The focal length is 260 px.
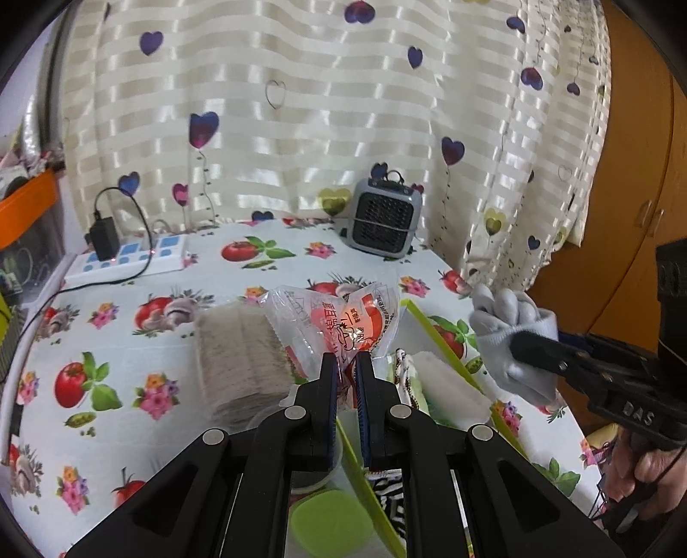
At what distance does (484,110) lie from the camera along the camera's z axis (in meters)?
0.390

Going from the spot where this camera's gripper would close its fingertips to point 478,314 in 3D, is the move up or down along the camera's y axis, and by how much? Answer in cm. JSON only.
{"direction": "up", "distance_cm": 1.9}

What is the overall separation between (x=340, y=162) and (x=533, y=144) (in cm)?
52.3

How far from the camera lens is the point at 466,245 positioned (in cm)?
57.0

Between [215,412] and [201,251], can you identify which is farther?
[201,251]

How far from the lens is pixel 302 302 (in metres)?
0.136

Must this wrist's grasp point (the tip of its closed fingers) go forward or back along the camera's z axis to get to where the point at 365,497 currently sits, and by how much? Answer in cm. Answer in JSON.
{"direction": "forward", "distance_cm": 3.2}

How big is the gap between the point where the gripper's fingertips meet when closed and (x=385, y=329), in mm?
28

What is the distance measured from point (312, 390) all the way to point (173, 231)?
51.9 centimetres

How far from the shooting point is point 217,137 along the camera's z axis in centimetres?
35.5

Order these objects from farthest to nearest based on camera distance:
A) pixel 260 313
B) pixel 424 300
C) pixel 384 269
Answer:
pixel 384 269, pixel 424 300, pixel 260 313

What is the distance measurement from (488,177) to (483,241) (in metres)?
0.211

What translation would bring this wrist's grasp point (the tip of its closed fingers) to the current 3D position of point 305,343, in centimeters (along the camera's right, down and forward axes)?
(-1.8, -0.9, -0.3)

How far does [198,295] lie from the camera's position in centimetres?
33.4

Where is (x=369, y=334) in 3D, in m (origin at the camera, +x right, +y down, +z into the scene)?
(0.013, 0.021, 0.131)

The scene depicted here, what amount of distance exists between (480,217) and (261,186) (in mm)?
472

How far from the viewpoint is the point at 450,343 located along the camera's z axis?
1.107ft

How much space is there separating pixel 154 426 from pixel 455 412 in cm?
29.2

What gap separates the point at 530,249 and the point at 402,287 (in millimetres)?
639

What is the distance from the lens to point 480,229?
0.609 metres

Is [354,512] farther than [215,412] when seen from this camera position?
No

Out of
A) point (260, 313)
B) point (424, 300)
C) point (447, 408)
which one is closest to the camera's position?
point (447, 408)

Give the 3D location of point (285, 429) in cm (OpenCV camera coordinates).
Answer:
(-1.7, 4.0, 6.9)

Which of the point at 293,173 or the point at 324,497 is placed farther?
the point at 293,173

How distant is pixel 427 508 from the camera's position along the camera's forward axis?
0.041 meters

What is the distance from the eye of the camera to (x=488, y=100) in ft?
1.214

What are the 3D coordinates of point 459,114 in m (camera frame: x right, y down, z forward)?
(0.249, -0.379, 0.432)
